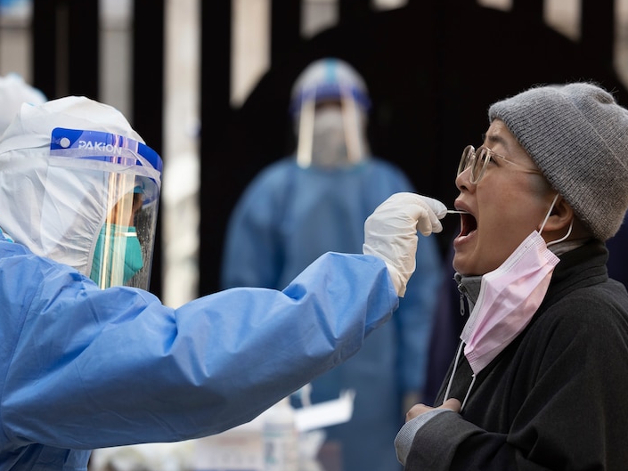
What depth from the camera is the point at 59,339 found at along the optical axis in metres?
3.34

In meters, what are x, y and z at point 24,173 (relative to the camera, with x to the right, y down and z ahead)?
(-0.53, -0.11, 3.84)

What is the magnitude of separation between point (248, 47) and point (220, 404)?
9.68 m

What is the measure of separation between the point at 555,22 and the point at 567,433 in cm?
636

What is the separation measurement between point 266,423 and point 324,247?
3338 mm

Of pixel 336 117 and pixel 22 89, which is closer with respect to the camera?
pixel 22 89

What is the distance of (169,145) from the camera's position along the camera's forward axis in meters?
15.9

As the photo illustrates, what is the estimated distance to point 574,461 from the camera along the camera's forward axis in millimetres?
3130

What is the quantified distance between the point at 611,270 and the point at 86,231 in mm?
3008

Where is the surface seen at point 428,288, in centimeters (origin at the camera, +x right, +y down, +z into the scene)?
(47, 22, 869)

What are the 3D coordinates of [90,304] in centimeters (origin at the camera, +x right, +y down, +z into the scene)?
(-36, 11, 340)

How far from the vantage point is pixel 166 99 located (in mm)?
9235

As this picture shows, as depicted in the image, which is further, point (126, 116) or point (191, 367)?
point (126, 116)

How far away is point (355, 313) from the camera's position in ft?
11.4

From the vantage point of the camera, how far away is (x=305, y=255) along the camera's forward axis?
347 inches

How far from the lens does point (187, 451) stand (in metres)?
5.93

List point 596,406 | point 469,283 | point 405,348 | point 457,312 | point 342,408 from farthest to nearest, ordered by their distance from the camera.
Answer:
point 405,348 > point 457,312 > point 342,408 > point 469,283 > point 596,406

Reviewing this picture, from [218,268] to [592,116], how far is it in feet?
19.4

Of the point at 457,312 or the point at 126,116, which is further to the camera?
the point at 126,116

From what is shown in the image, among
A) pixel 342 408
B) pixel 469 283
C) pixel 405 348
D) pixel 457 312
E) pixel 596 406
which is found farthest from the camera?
pixel 405 348

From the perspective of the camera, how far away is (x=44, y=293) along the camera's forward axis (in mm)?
3417

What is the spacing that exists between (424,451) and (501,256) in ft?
1.50

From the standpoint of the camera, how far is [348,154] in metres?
9.13
